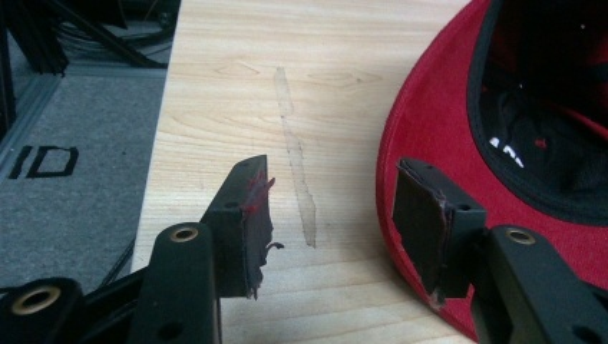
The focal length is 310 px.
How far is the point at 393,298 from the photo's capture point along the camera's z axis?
5.58 inches

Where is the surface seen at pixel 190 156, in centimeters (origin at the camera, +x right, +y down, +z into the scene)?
(-6.5, -0.9, 17.6)

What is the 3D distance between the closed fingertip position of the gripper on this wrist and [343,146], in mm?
90

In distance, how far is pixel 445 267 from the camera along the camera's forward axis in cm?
7.6

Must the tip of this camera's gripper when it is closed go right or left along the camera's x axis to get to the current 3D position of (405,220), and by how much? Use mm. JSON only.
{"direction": "right", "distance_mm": 21}

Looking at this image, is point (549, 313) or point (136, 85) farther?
point (136, 85)

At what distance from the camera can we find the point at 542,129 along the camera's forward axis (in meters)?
0.199

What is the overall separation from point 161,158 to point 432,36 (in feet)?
0.942

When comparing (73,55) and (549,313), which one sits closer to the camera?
(549,313)

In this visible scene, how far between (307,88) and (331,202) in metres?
0.101

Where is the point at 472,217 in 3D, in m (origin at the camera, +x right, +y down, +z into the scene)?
(0.039, 0.010, 0.072)

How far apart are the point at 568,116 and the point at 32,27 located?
1.279 m

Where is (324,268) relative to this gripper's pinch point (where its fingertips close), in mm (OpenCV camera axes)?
(0, 43, 34)

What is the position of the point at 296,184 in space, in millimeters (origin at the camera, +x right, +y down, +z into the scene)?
(-4, 7, 174)

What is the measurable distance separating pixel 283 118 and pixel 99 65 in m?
1.234

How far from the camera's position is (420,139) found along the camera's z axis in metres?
0.150

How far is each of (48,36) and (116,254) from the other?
2.505 ft

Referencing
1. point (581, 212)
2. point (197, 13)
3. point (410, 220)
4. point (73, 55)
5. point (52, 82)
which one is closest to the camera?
point (410, 220)

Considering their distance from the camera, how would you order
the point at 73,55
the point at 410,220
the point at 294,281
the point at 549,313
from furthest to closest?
1. the point at 73,55
2. the point at 294,281
3. the point at 410,220
4. the point at 549,313

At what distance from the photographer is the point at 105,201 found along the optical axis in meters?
0.811

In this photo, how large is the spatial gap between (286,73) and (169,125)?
9.6 centimetres

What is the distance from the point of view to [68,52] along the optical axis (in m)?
1.126

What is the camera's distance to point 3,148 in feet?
2.831

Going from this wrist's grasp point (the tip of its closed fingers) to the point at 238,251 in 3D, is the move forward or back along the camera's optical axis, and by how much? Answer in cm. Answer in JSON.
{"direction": "back", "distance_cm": 3.6}

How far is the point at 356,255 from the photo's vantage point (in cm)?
15.2

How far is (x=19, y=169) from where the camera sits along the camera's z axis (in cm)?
83.0
